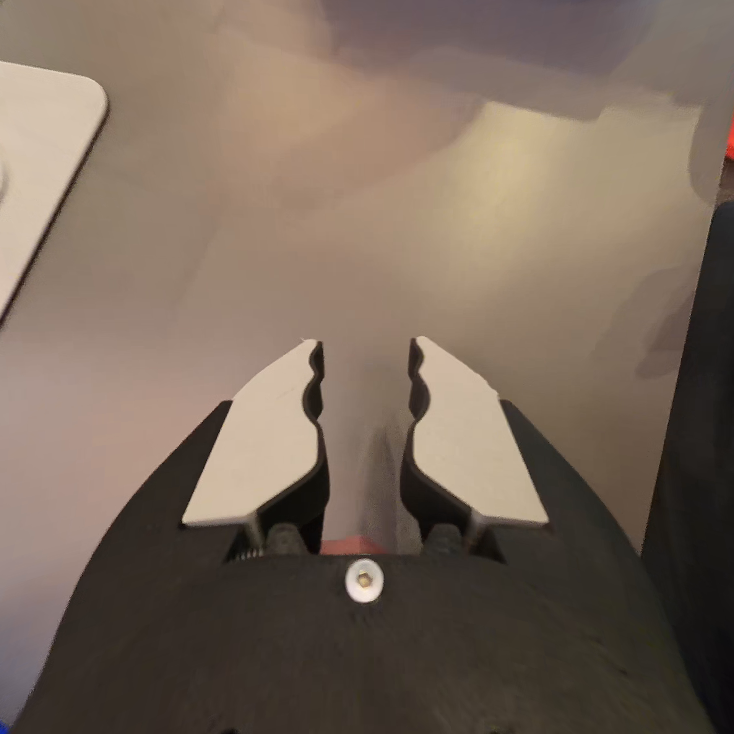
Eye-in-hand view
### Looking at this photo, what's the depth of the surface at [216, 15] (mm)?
242mm.

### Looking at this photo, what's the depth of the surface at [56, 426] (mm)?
191mm.

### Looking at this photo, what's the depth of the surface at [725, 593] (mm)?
141mm.

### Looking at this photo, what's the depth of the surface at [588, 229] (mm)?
186mm.

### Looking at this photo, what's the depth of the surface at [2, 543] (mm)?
180mm.

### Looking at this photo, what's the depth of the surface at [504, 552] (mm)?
56mm.

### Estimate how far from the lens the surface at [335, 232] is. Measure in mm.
200mm.

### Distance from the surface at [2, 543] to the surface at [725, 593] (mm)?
379mm.

